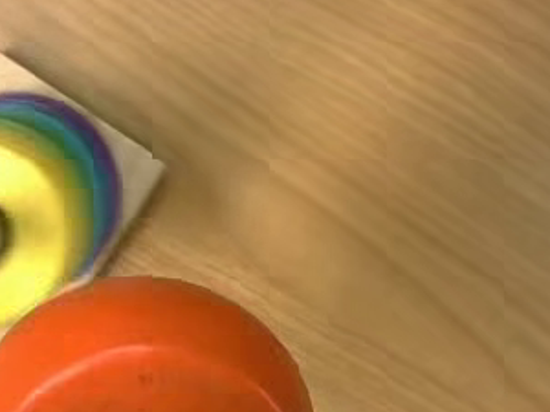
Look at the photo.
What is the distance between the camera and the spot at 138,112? 11.8 inches from the camera.
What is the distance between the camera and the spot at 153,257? 12.1 inches from the camera.
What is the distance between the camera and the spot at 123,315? 3.1 inches from the camera.
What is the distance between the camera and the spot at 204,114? 12.0 inches from the camera.
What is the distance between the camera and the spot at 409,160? 13.0 inches from the camera.
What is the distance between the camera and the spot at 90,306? 3.2 inches from the camera.
